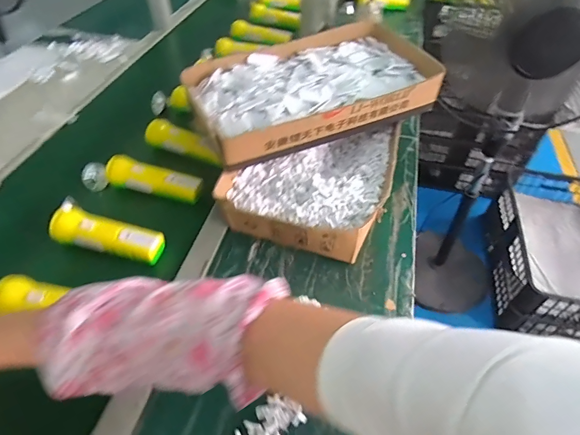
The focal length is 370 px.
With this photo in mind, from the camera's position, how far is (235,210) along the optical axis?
554 millimetres

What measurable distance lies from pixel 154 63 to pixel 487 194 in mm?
1448

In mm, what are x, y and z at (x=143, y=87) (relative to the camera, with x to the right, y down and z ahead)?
(-400, -355, 1018)

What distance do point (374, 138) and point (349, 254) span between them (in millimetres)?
263

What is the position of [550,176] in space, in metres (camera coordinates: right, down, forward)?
(1.050, -0.165, 1.502)

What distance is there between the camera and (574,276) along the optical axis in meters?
1.347

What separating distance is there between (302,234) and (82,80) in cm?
73.9

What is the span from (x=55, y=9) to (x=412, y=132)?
1.502 m

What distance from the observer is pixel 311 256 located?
0.578m

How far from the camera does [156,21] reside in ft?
3.571

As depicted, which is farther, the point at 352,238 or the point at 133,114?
the point at 133,114

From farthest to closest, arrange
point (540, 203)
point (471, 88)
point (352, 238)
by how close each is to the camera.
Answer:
point (540, 203)
point (471, 88)
point (352, 238)

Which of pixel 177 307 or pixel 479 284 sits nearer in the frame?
pixel 177 307

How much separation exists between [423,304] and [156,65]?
3.889 feet

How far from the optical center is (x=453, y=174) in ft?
5.579

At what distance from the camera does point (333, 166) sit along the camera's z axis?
695 millimetres

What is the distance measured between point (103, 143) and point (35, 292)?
48.4cm

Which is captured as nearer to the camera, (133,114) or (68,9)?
(133,114)

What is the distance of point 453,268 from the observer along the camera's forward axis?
1382 millimetres

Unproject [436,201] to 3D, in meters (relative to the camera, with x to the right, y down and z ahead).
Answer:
(0.620, -0.069, 1.572)

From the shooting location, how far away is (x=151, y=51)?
3.486 ft

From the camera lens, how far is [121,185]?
652 mm

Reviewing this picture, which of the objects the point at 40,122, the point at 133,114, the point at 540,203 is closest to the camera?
the point at 40,122
